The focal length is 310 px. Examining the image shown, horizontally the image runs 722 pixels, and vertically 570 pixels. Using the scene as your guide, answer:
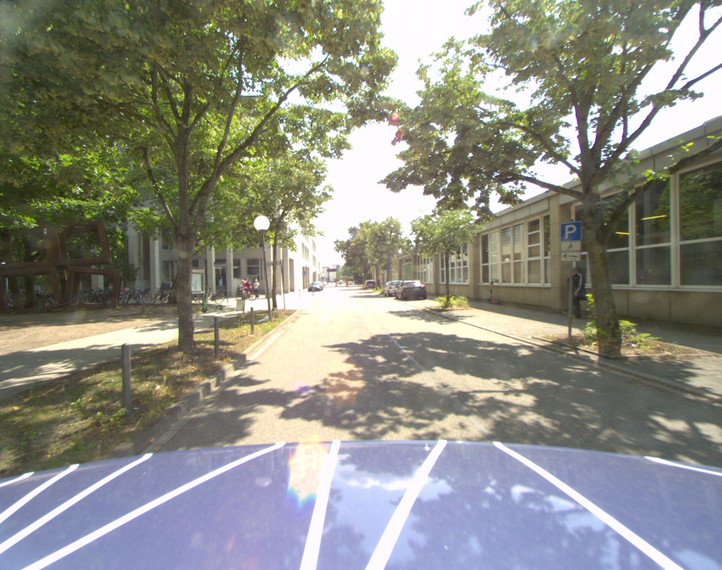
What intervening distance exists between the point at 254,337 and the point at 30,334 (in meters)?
7.18

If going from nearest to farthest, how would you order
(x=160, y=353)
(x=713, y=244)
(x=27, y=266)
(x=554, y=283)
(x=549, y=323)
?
1. (x=160, y=353)
2. (x=713, y=244)
3. (x=549, y=323)
4. (x=554, y=283)
5. (x=27, y=266)

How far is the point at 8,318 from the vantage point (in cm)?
1294

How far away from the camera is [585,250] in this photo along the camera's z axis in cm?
709

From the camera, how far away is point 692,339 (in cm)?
807

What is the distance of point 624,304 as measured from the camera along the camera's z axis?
10353mm

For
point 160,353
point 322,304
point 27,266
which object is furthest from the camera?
point 322,304

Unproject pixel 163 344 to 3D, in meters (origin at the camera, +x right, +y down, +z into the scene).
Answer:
(-5.22, 1.57, 7.86)

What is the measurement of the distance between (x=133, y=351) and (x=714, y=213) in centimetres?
1555

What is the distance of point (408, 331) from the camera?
10.2 metres

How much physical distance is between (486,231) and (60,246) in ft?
77.3

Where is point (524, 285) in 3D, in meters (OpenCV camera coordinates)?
(7.89, 0.00, 15.98)

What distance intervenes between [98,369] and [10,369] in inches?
64.7

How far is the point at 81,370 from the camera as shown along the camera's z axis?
540 cm

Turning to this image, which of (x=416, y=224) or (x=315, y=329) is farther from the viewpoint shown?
(x=416, y=224)

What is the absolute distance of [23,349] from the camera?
6.93 metres

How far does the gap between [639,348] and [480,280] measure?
14.0 m

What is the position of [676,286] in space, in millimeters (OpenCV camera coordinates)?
(8251, 44, 8955)

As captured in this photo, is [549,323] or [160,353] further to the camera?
[549,323]

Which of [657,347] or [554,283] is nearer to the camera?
[657,347]

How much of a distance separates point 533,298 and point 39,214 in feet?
61.1

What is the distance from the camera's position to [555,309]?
42.1 feet

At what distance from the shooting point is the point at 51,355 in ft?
21.2
